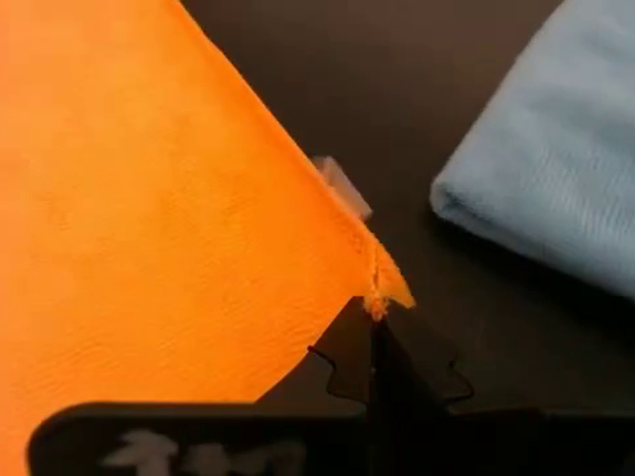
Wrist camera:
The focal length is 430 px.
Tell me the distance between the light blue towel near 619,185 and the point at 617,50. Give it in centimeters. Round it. Best guess: 7 centimeters.
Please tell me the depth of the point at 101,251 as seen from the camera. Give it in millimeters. Somewhere near 135 millimeters.
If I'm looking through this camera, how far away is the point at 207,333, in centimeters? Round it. 12 centimeters from the camera.
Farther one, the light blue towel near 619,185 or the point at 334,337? the light blue towel near 619,185
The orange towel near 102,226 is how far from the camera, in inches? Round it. I'd say 5 inches.
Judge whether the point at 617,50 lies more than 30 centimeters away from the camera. no
